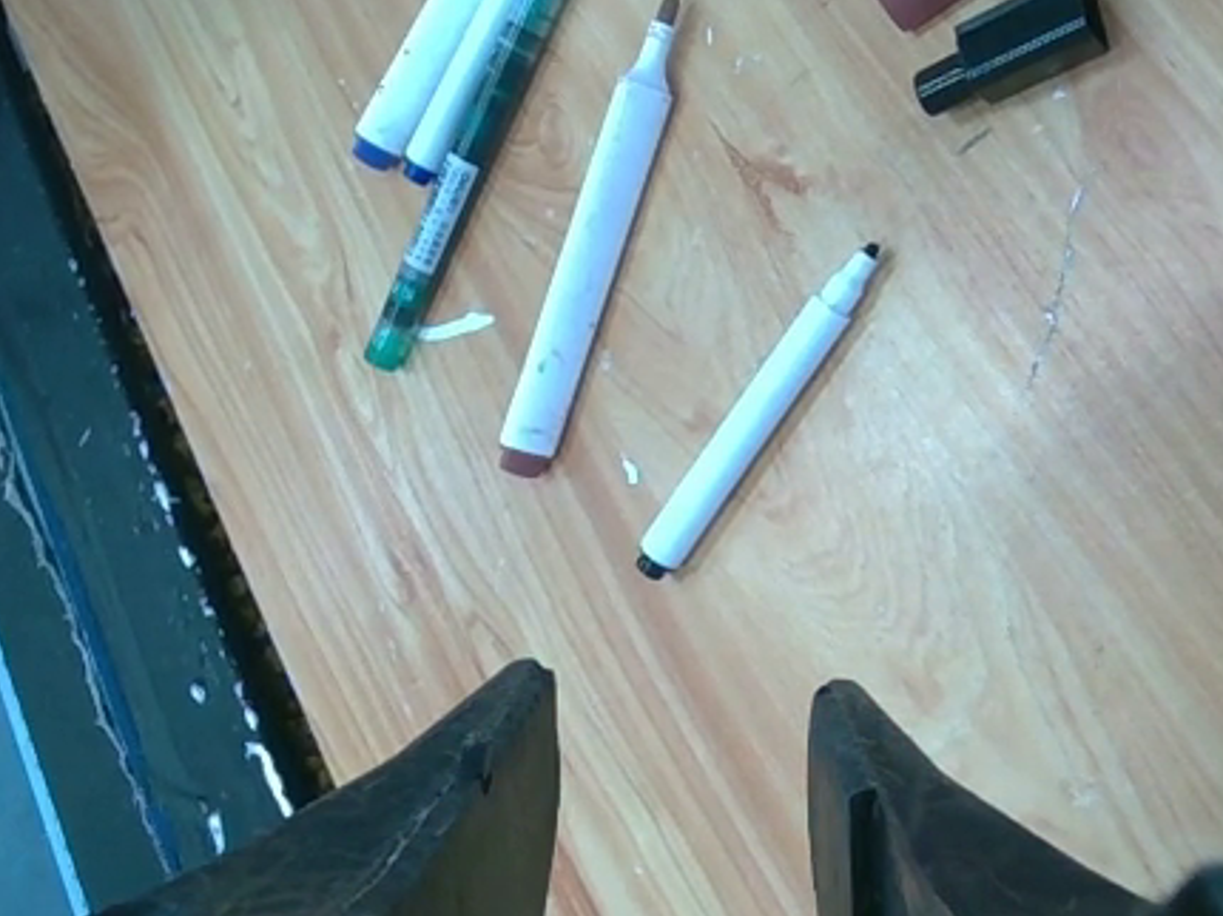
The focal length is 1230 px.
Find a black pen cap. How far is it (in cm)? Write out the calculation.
Pixel: (1036, 32)
Opposite edges: (916, 96), (1099, 4)
Size in pixels = √((1099 − 916)² + (96 − 4)²) = 205 px
Real size ≈ 3.5 cm
Distance from the camera = focal length × real size ÷ size in pixels = 1230 × 3.5 ÷ 205 = 21.0 cm
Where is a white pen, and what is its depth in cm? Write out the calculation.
Pixel: (777, 385)
Opposite edges: (646, 573), (874, 246)
Size in pixels = √((874 − 646)² + (573 − 246)²) = 399 px
Real size ≈ 8.4 cm
Distance from the camera = focal length × real size ÷ size in pixels = 1230 × 8.4 ÷ 399 = 25.9 cm
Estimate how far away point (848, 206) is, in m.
0.246
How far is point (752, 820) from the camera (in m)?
0.263
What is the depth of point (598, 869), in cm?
28.8
